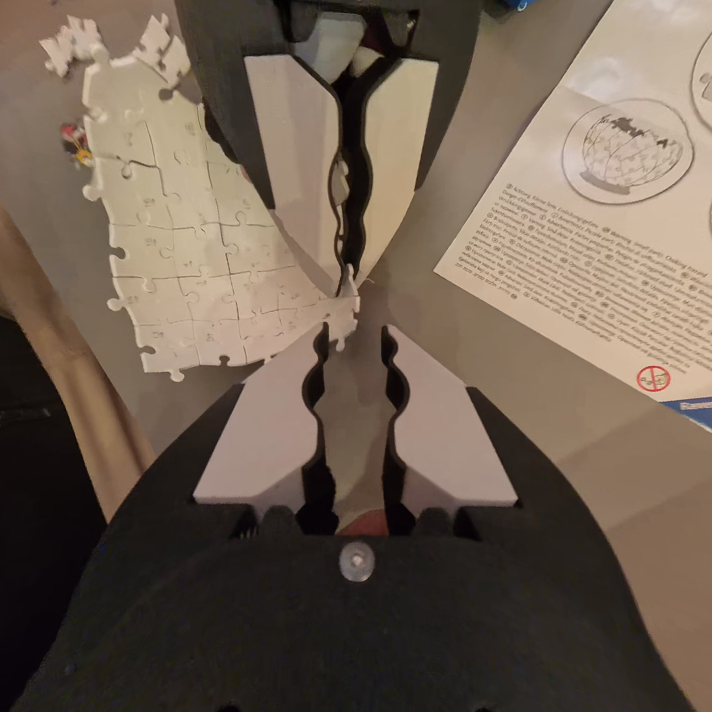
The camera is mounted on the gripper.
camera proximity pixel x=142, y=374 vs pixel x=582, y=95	pixel x=582, y=95
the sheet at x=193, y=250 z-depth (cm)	15.9
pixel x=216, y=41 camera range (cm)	7.9
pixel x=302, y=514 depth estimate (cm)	17.8
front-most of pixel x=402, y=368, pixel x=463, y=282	pixel x=402, y=368
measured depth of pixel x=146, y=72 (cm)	12.1
